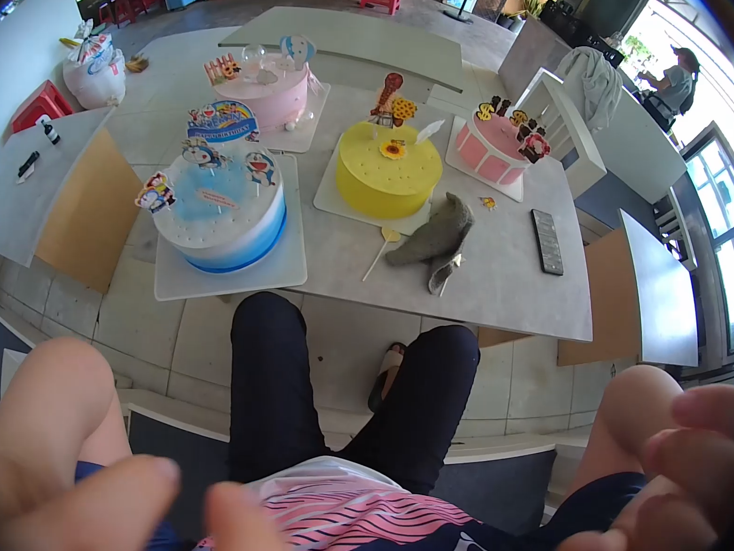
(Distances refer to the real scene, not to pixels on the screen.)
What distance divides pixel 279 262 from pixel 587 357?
1451 millimetres

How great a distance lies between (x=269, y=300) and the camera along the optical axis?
43.7 cm

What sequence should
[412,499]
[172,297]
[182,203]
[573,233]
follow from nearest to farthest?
1. [412,499]
2. [182,203]
3. [172,297]
4. [573,233]

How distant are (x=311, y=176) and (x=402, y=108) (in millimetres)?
209

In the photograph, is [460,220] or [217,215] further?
[460,220]

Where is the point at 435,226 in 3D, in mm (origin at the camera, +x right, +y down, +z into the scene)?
(119, -85, 491)

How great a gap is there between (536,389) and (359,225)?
1029 millimetres

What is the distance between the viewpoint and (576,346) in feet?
3.596

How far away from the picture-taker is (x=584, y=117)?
0.900 meters

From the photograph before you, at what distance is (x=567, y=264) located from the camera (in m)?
0.571

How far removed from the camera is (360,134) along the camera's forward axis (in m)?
0.464

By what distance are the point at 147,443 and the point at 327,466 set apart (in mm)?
468

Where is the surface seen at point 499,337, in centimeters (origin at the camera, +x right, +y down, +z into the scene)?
(50.3, 22.7, 99.2)

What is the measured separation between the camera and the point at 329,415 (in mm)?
811

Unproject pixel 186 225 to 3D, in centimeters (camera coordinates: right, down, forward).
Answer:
(-24.5, -7.1, 33.6)

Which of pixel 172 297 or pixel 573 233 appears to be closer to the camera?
pixel 172 297

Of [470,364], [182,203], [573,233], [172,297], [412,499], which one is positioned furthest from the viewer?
[573,233]

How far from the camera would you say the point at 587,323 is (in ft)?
1.776

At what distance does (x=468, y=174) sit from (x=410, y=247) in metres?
0.258

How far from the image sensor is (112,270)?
0.794 meters

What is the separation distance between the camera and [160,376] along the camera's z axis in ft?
2.422

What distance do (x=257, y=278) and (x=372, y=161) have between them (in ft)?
0.864

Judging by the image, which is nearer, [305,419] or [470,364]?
[305,419]
